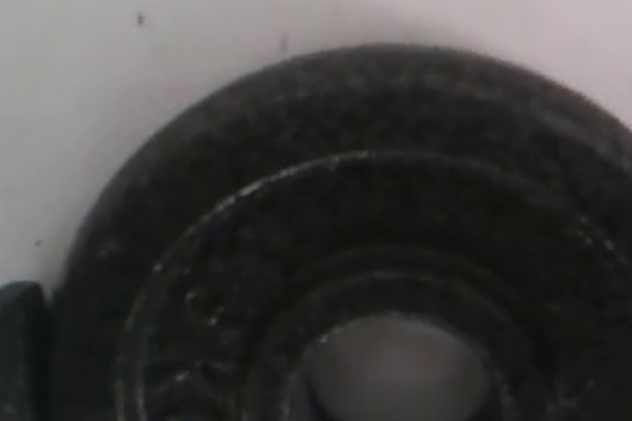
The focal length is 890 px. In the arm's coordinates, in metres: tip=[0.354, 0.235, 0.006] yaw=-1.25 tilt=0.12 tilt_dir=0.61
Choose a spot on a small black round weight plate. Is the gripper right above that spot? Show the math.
Small black round weight plate: at (443, 190)
Where the gripper would land: (439, 341)
Error right in the image ≈ 0.000 m
Error up in the image ≈ 0.024 m
Image right, in the arm's axes = (cos(yaw), sin(yaw)) = (cos(-1.25), sin(-1.25)) = (0.315, -0.949)
Image up, in the arm's axes = (-sin(yaw), cos(yaw)) = (0.949, 0.315)
Move = error right * image right + error up * image up = 0.000 * (0.315, -0.949) + 0.024 * (0.949, 0.315) = (0.023, 0.008) m
New position = tip + move = (0.354, 0.235) + (0.023, 0.008) = (0.377, 0.243) m
Length of the move = sqrt(0.023^2 + 0.008^2) = 0.024 m
Lined up (within 0.02 m)? 0.024 >= 0.02, so no
